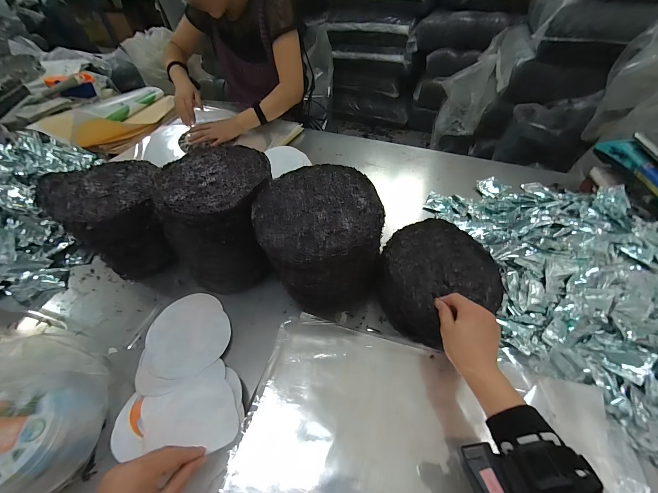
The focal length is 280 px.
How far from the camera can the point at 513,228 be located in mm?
599

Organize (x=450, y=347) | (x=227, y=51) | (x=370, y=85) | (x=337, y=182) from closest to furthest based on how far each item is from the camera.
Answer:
(x=450, y=347)
(x=337, y=182)
(x=227, y=51)
(x=370, y=85)

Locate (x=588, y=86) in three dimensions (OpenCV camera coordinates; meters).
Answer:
(1.128, -0.693, 1.226)

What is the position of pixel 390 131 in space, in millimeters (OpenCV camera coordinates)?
(531, -996, 2449)

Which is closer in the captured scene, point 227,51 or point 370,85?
point 227,51

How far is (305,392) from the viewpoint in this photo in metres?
0.44

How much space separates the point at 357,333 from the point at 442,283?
6.92 inches

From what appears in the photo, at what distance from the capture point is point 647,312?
48.5 centimetres

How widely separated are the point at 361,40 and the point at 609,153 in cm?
204.9

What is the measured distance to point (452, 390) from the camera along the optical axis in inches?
17.52

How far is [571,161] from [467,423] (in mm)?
1375

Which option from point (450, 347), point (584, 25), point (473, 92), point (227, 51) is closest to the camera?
point (450, 347)

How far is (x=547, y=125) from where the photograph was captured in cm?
127.7

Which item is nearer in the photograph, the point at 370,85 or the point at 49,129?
the point at 49,129

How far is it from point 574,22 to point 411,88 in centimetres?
122.0

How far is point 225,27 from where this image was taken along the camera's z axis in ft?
3.05

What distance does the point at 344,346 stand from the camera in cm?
48.1

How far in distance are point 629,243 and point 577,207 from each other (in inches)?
4.32

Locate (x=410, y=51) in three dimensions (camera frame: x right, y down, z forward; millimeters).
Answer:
(593, -1426, 2060)

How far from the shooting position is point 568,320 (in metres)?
0.49

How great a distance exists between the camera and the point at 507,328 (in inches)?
19.29

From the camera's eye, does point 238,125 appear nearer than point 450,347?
No

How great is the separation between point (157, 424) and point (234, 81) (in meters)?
1.07
